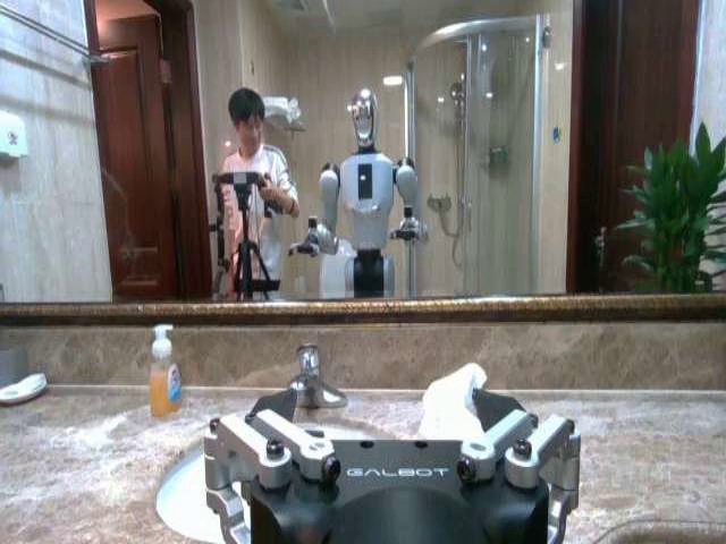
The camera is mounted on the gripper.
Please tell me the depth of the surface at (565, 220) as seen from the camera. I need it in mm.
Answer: The estimated depth of the surface at (565, 220) from the camera is 1889 millimetres.
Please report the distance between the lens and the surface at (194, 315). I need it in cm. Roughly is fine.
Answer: From the lens, the surface at (194, 315) is about 92 centimetres away.
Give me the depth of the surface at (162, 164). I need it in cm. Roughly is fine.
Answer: The depth of the surface at (162, 164) is 204 centimetres.
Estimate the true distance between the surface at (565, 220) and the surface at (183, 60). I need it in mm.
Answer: The real-world distance between the surface at (565, 220) and the surface at (183, 60) is approximately 2149 millimetres.
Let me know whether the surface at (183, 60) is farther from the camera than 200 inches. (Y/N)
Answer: N.
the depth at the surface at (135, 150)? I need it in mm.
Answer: The distance between the lens and the surface at (135, 150) is 2031 millimetres.
